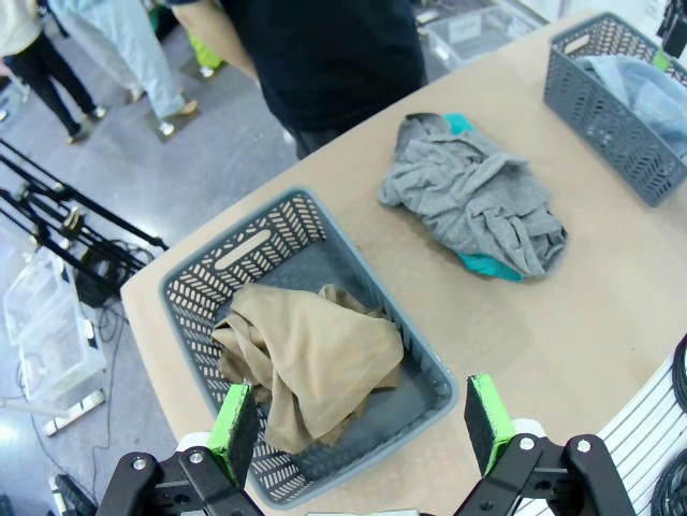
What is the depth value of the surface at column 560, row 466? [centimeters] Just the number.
8.2

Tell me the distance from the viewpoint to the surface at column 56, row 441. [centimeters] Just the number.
141.3

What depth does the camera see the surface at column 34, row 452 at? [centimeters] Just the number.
140.5

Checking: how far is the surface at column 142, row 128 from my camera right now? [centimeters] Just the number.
204.8

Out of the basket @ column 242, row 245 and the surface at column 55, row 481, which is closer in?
basket @ column 242, row 245

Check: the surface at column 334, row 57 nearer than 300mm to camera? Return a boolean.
false

